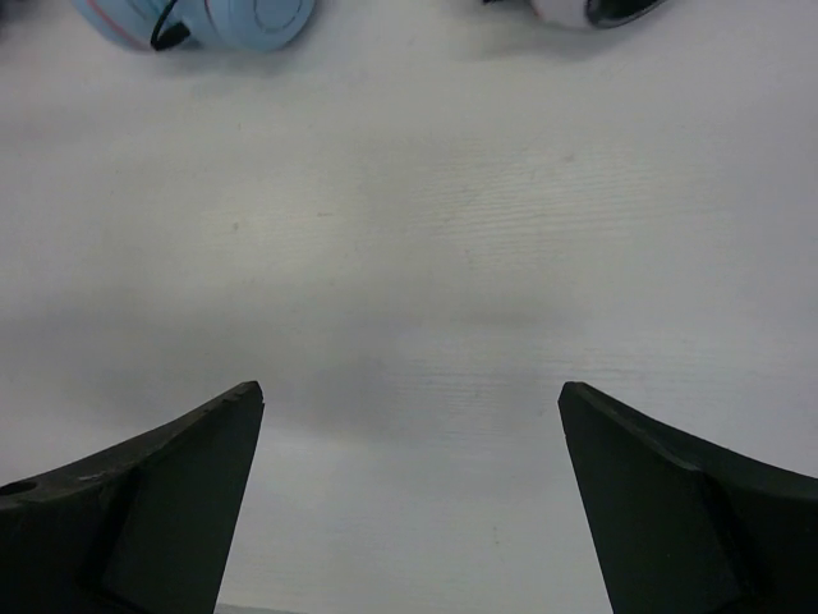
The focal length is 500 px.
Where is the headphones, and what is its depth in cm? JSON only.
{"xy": [134, 24], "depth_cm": 26.9}
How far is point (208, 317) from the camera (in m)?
0.337
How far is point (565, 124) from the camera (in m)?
0.282
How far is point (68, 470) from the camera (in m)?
0.085
